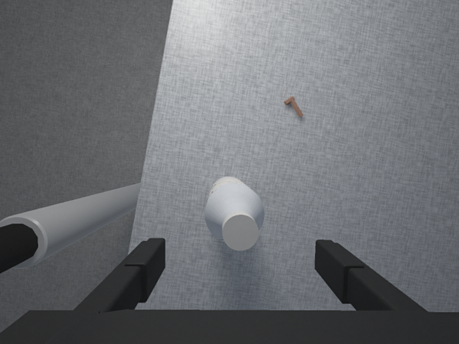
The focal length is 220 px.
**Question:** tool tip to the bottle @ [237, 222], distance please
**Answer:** Close to 47mm.

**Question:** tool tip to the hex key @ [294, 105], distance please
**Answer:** Close to 320mm.

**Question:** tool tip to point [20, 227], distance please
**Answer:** Close to 401mm.

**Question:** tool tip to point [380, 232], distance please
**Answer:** Close to 394mm.

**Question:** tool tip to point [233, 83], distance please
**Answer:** Close to 325mm.

